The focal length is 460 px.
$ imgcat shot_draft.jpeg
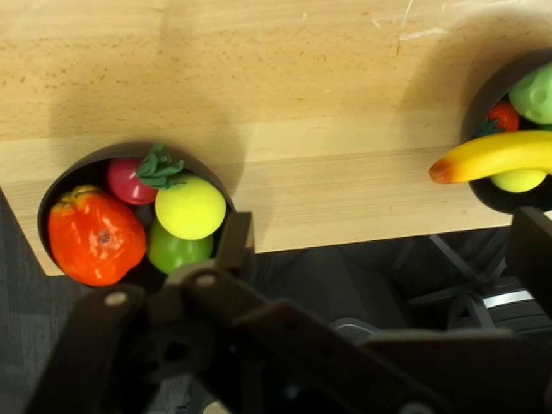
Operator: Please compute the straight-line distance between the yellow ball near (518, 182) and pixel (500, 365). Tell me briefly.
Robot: Around 16.1 inches.
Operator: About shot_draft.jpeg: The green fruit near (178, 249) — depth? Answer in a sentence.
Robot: The camera is 17.6 inches from the green fruit near (178, 249).
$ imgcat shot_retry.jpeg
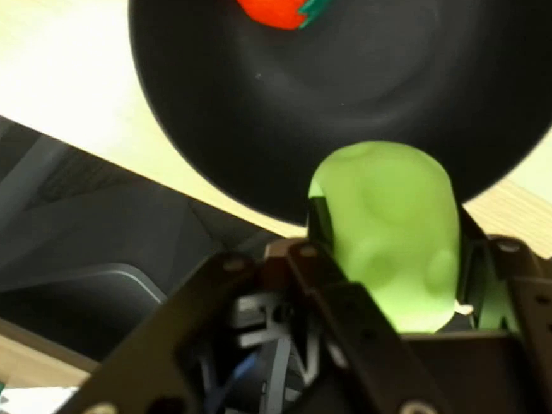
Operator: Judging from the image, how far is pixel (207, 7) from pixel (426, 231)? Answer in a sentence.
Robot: My estimate is 5.7 inches.
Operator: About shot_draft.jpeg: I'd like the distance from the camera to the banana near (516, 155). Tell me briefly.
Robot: Approximately 15.4 inches.
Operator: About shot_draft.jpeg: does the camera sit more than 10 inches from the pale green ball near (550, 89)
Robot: yes
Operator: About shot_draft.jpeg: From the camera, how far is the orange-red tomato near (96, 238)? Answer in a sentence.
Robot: That's 16.7 inches.
